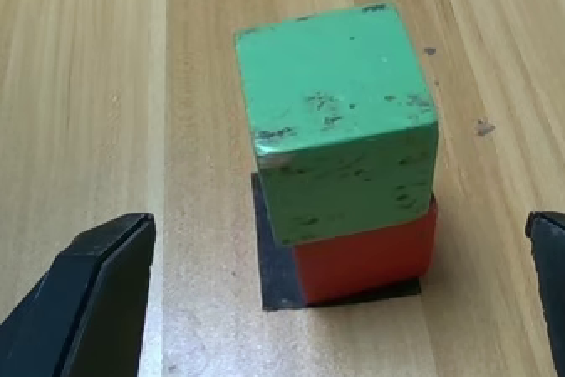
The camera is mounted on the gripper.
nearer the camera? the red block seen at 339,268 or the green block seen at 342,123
the green block
